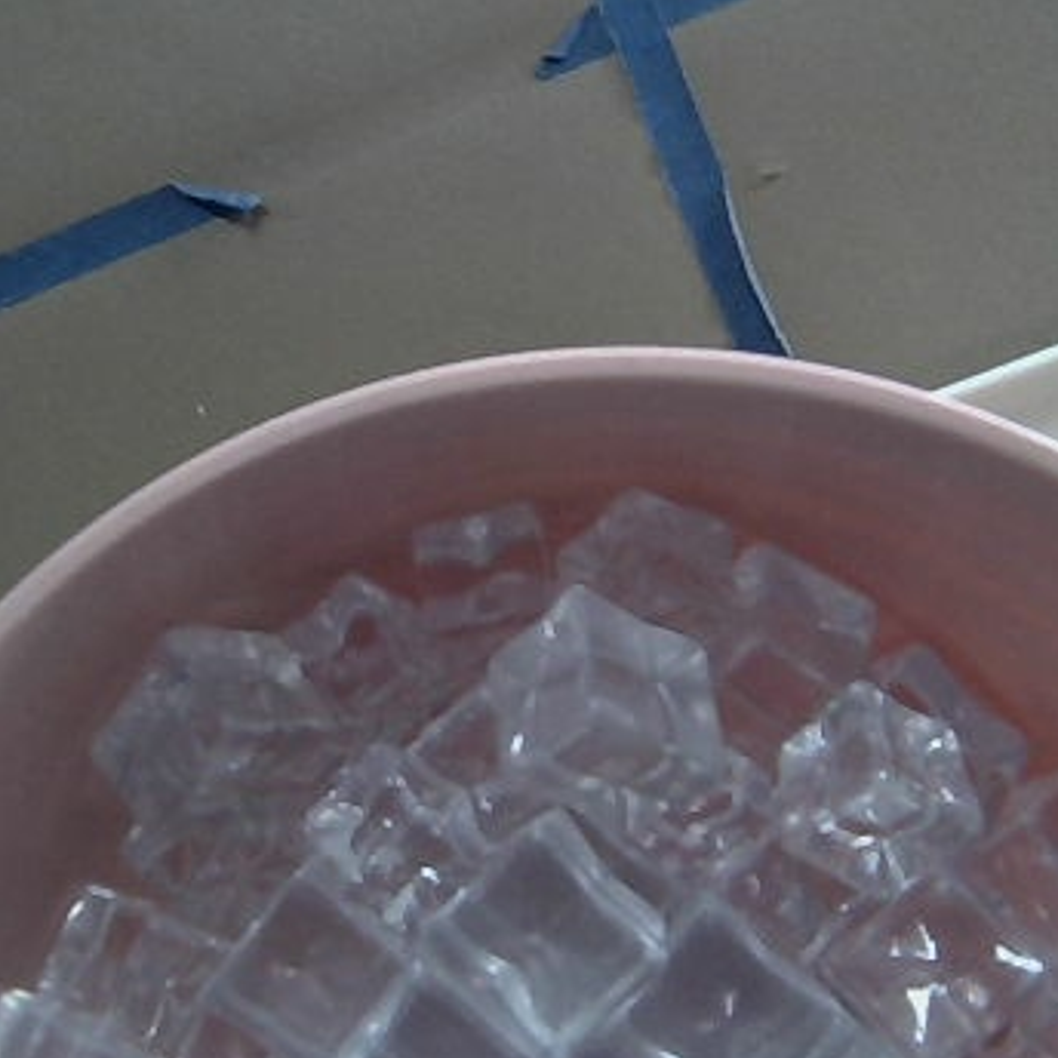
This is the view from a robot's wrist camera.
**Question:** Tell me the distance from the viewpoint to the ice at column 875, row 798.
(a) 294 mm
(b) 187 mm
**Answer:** (b)

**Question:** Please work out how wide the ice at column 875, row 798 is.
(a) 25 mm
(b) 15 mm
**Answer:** (a)

